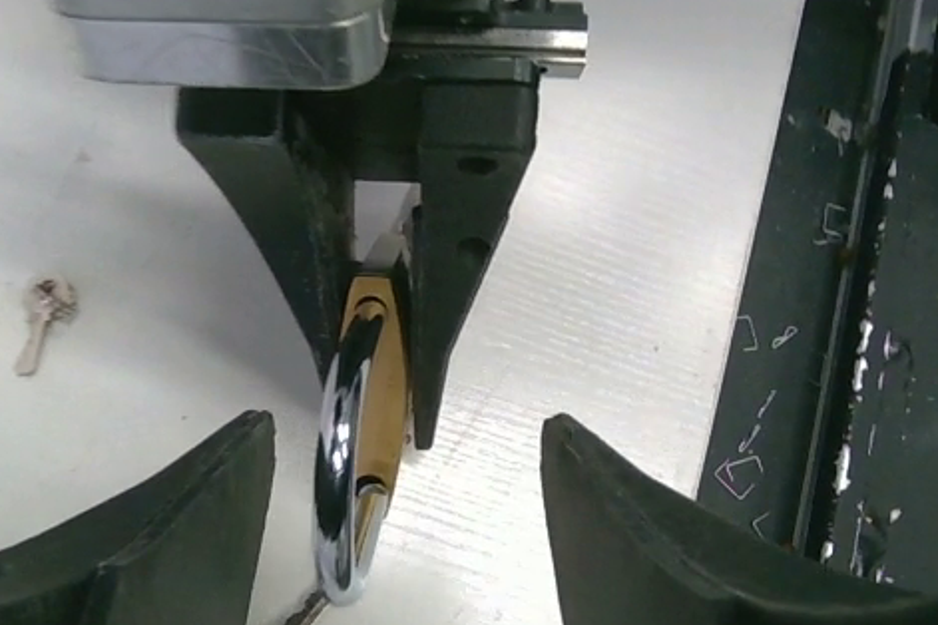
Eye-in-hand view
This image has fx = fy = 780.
How far should I advance the hand so its fingertips are level with the key @ x=52, y=299 in centimeters?
8.9cm

State whether the key @ x=52, y=299 appears left or right of the gripper.
left

